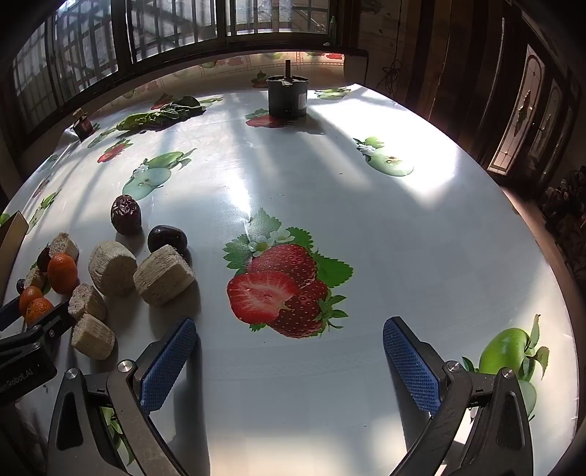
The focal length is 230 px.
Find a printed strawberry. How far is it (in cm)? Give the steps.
Pixel: (257, 296)
Edge pixels: (230, 302), (298, 290)
Size in the image = √((298 − 230)² + (302 − 290)²) = 69 px
Actual size ≈ 3.9 cm
Depth = focal length × actual size / size in the image = 230 × 3.9 / 69 = 13.0 cm
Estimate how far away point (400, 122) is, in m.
0.23
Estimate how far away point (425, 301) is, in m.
0.12
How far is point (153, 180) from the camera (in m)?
0.20
